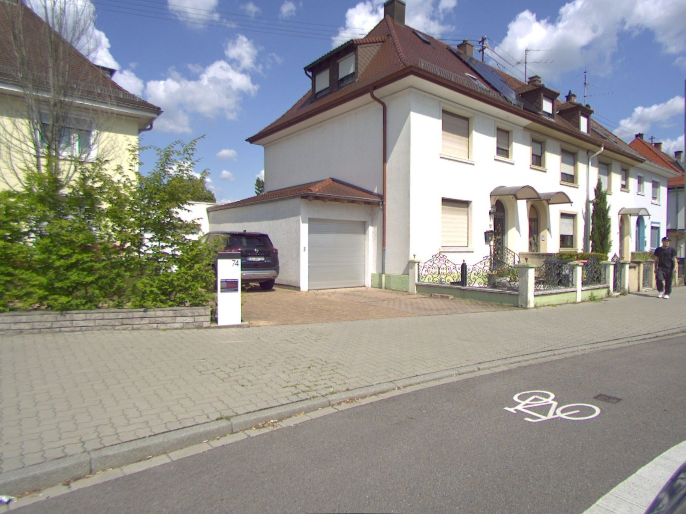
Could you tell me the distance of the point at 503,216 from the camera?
53.4 feet

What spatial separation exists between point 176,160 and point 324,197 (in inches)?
241

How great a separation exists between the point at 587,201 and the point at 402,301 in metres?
14.7

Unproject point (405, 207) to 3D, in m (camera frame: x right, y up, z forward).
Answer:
(1.91, 1.44, 12.91)

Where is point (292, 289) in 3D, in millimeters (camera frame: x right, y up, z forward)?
(-1515, -942, 12802)

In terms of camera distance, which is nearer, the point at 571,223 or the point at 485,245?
the point at 485,245

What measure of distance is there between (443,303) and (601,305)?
4.01m

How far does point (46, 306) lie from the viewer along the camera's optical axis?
256 inches

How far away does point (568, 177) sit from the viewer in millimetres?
19392

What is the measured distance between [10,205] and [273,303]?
5226mm

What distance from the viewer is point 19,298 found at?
6.48m

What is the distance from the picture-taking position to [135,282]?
21.8ft

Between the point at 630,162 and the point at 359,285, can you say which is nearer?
the point at 359,285

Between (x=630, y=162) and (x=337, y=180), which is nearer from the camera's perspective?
(x=337, y=180)

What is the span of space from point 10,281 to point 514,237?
1528cm

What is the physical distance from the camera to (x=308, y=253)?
41.6 feet

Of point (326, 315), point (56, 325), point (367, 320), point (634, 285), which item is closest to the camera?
point (56, 325)

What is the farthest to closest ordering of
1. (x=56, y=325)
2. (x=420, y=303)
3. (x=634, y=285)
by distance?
(x=634, y=285), (x=420, y=303), (x=56, y=325)

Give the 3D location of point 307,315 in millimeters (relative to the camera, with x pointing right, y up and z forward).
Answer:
(-701, -1102, 8355)

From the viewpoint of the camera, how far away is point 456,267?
14157mm

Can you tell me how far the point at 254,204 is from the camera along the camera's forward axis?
14850mm

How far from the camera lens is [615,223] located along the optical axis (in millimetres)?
22361

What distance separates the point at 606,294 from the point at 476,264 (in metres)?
4.08
